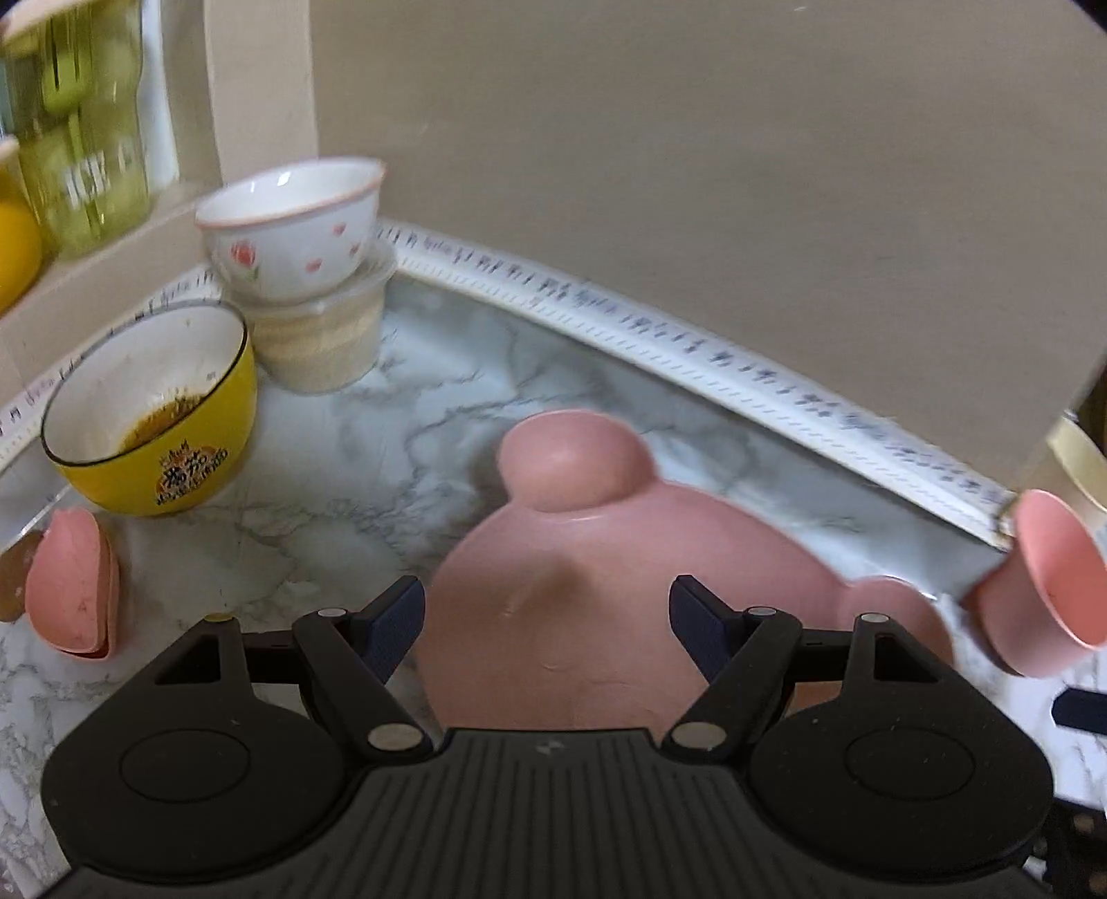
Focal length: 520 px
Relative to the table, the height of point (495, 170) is 12.6cm.
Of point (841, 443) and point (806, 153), point (806, 153) is higher.
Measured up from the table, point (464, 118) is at 15.4cm.
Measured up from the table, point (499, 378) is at 0.0cm.
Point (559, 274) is 7.4cm above the table.
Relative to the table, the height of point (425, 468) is 0.0cm.
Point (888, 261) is 14.6cm above the table.
